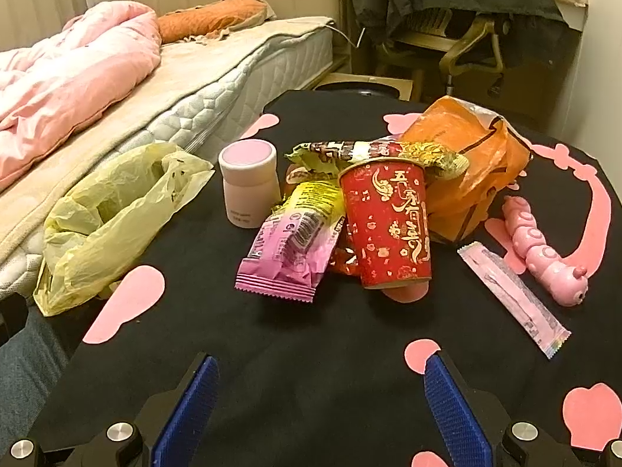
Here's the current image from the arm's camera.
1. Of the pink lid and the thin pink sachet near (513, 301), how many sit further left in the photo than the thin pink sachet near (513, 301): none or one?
One
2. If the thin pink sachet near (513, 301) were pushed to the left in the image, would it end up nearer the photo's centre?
Yes
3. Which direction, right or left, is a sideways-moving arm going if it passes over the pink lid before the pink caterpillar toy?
Right
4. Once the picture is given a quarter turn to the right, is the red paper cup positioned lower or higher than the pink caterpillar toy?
Higher
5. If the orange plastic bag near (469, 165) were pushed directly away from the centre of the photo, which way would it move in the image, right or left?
Right
